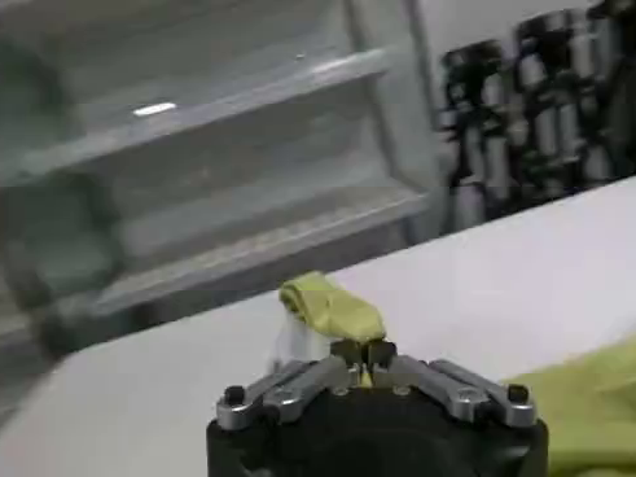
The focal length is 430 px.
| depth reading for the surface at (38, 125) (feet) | 3.8 |
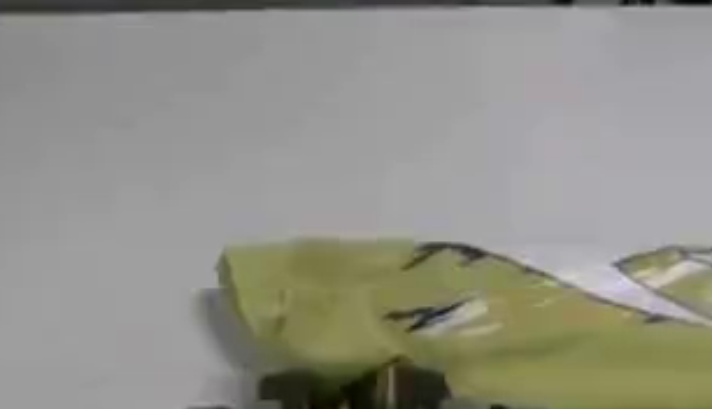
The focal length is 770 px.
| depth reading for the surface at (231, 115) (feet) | 1.2 |
